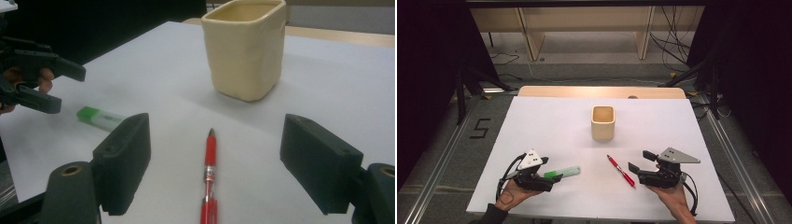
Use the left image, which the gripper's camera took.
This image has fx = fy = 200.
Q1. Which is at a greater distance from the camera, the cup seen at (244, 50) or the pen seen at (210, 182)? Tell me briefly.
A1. The cup is more distant.

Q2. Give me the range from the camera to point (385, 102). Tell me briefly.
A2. Its depth is about 24.0 centimeters.

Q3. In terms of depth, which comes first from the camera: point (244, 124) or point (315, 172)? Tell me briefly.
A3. Point (315, 172) is the nearer one.

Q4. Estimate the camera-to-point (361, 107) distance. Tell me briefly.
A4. The camera is 24.1 centimeters from point (361, 107).

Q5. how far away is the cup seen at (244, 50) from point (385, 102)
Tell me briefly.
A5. Approximately 18.1 centimeters.

